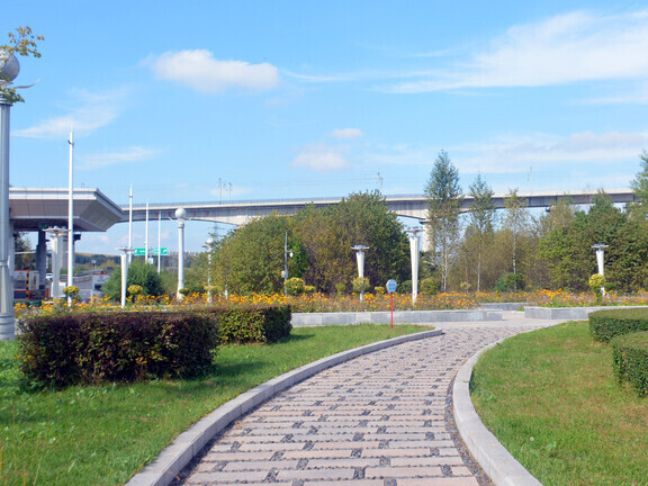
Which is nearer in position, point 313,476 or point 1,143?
point 313,476

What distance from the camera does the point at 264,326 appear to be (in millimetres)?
15933

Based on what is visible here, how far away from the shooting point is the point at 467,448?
683 cm

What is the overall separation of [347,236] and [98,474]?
36.9 meters

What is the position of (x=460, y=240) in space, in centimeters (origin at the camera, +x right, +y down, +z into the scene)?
(863, -16, 4470)

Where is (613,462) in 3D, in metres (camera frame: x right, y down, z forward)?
(2.31, 1.76, 5.57)

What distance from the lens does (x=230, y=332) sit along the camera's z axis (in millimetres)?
15856

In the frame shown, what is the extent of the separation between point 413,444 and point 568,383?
3.55 m

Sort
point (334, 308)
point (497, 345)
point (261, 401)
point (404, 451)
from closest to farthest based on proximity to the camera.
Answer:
1. point (404, 451)
2. point (261, 401)
3. point (497, 345)
4. point (334, 308)

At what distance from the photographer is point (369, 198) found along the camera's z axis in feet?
151

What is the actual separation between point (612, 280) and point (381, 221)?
14232 mm

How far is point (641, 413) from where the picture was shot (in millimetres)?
7393

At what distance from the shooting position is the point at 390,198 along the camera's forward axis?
66848 millimetres

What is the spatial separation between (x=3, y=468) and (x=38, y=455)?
41cm

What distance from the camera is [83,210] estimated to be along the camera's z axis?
50780mm

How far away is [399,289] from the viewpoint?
130 feet

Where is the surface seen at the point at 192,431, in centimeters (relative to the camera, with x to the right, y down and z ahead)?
(-122, 178, 715)

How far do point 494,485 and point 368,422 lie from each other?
8.97ft

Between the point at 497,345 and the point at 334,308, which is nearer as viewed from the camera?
the point at 497,345

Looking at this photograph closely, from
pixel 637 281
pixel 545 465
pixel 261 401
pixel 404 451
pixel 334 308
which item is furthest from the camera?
pixel 637 281

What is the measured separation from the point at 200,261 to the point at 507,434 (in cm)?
6362

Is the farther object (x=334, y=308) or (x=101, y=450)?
(x=334, y=308)

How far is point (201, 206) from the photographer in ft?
237
